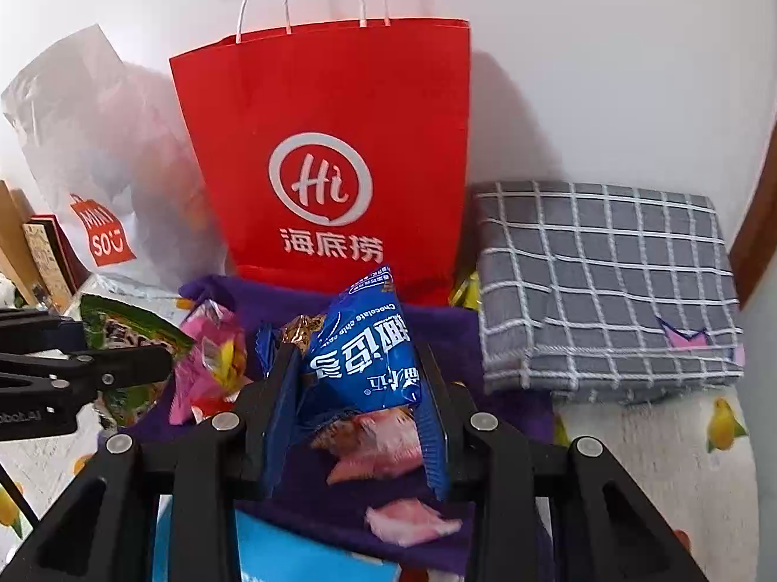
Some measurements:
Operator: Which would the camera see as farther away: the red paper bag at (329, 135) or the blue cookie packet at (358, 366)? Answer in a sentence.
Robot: The red paper bag is further away.
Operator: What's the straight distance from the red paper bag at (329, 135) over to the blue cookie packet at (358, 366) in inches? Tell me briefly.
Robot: roughly 7.4 inches
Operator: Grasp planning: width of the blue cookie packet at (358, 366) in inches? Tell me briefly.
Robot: The blue cookie packet at (358, 366): about 1.4 inches.
